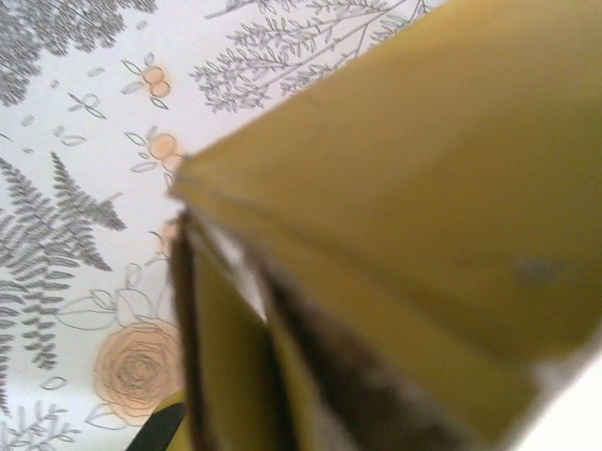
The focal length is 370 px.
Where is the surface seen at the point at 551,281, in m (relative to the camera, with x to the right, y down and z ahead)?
(0.104, 0.023, 0.153)

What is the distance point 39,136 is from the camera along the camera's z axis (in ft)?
0.553

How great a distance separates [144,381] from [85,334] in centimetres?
3.2

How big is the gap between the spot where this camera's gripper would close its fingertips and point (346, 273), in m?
0.062

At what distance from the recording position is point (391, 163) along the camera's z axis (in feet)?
0.553

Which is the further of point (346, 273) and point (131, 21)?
point (131, 21)

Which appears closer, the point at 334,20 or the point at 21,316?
the point at 21,316

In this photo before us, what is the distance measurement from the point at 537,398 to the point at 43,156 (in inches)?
9.30

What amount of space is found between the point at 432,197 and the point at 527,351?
74 millimetres

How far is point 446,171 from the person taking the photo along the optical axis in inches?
6.55

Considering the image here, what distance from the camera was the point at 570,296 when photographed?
0.495 ft

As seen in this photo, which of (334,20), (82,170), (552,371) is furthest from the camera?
(334,20)

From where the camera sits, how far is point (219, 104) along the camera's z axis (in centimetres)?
17.7

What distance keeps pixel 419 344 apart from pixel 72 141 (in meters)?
0.177

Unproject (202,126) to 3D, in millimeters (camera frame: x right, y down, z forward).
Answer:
(-48, -48, 174)

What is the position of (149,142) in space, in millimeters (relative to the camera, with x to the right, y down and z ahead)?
(-73, -39, 171)

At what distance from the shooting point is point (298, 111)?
6.95 inches

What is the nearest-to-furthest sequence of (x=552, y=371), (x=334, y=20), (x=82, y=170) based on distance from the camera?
(x=552, y=371) < (x=82, y=170) < (x=334, y=20)

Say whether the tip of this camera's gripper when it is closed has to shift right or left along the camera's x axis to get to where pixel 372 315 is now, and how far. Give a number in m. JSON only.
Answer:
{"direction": "right", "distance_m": 0.025}

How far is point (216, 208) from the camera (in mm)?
162

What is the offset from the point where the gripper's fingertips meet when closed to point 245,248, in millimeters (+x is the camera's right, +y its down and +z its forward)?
(-27, -25, 61)

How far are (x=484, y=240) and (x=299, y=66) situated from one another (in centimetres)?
12.0

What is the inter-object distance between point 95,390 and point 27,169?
103 millimetres

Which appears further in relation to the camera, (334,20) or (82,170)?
(334,20)

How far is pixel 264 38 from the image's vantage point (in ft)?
0.605

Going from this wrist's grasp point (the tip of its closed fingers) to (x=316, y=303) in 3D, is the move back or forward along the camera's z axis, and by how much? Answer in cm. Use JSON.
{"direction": "forward", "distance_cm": 5.2}

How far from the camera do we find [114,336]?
155 millimetres
